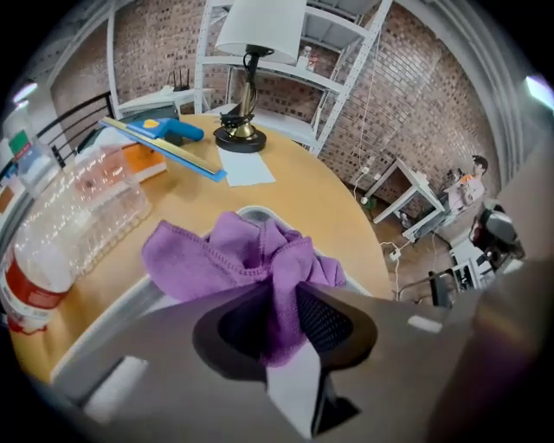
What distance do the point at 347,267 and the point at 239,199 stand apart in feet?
0.647

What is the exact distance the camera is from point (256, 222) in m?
0.160

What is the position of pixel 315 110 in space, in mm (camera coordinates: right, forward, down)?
(374, 1108, -1147)

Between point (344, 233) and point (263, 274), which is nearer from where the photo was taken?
point (263, 274)

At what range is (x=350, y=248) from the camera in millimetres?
201

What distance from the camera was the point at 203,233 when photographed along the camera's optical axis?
0.150 metres

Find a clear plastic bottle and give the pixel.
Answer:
(73, 213)

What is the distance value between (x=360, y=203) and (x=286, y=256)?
1.909 meters

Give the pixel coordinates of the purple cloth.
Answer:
[233,252]

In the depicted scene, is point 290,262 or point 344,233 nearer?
point 290,262

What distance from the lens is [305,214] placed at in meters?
0.217

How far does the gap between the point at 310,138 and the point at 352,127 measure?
77.6 cm

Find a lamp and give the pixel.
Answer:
(252,53)

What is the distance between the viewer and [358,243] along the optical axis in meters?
0.213

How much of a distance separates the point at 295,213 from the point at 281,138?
0.313 metres

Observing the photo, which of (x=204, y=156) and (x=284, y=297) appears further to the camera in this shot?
(x=204, y=156)

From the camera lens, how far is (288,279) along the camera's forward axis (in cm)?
9.6

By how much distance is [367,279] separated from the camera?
0.576 feet

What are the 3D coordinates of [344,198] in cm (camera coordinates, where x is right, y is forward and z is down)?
(14.7, 27.9, -4.7)

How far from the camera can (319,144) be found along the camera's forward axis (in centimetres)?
87.6
